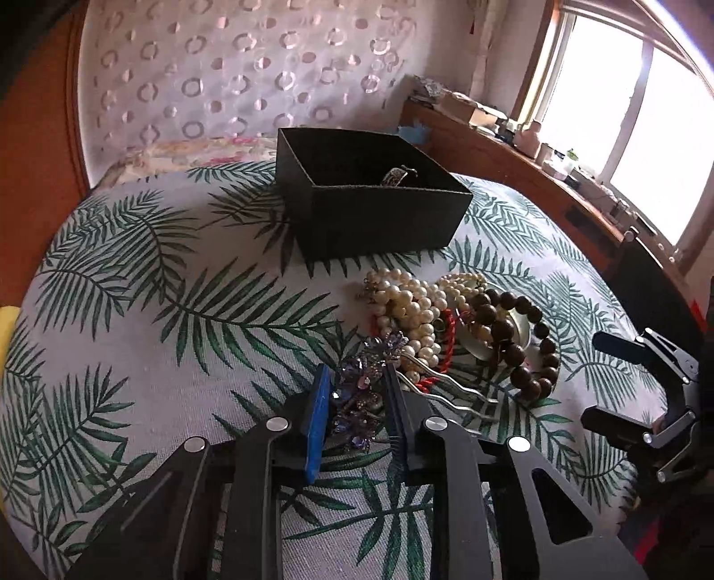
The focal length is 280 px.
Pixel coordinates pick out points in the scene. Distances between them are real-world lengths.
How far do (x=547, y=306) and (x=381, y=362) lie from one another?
0.189m

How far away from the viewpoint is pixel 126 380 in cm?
10.1

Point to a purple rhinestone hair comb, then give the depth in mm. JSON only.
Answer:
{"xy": [362, 389], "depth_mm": 118}

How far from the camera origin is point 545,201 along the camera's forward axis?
3.434 ft

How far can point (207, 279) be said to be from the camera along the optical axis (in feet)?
0.507

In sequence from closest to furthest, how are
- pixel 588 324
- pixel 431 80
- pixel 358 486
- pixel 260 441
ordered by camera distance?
pixel 260 441, pixel 358 486, pixel 588 324, pixel 431 80

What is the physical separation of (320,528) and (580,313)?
0.979ft

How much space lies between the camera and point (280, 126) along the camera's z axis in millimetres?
1621

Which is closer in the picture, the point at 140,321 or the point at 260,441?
the point at 260,441

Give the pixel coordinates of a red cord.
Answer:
(448,335)

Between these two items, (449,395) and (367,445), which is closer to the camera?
(367,445)

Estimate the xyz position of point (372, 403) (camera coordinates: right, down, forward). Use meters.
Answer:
(0.007, 0.044, 0.116)

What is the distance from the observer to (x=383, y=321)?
15.4 centimetres

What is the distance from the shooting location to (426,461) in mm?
66

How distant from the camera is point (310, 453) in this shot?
0.070m

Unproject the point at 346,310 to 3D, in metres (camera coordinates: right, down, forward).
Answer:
(-0.006, 0.004, 0.162)

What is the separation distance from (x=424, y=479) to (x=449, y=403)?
0.078 m

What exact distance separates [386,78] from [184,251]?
7.118 feet

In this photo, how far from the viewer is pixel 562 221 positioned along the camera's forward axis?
3.241 ft
